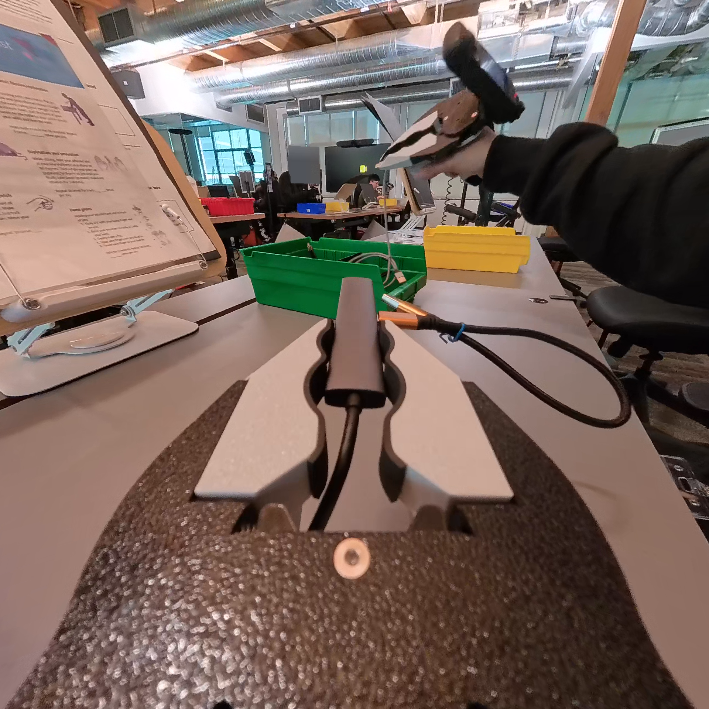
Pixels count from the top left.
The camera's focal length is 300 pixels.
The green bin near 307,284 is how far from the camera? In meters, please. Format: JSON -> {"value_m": 0.500}
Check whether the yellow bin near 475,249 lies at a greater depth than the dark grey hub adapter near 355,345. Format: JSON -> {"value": true}
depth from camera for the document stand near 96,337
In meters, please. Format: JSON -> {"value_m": 0.426}
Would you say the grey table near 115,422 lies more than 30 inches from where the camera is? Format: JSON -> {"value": false}
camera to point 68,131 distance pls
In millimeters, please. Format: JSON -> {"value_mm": 336}
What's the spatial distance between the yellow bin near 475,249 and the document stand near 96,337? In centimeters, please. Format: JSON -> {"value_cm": 86.5}
